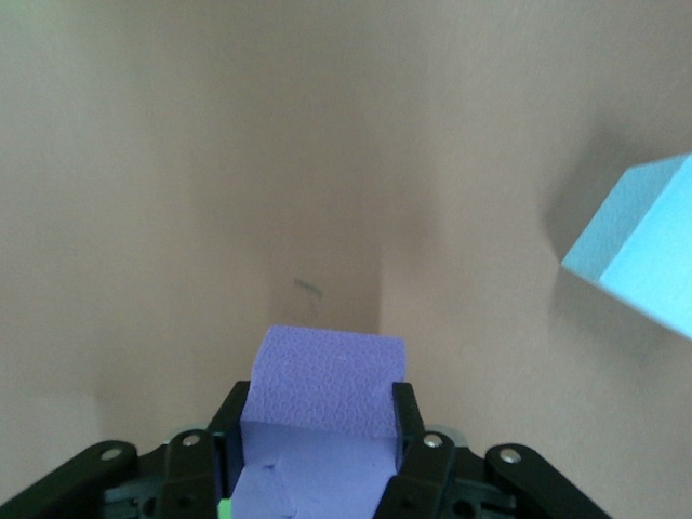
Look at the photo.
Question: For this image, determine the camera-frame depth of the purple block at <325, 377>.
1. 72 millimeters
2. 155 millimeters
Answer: 2

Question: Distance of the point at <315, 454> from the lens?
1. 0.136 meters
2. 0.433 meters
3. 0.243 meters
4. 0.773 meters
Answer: 1

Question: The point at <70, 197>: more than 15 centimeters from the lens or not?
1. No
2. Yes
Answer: 2

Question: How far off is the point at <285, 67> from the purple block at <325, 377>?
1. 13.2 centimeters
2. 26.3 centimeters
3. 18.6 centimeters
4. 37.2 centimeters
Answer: 3

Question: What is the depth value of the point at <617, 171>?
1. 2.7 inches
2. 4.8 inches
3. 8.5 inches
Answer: 3

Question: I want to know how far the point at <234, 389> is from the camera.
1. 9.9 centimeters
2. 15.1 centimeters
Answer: 2

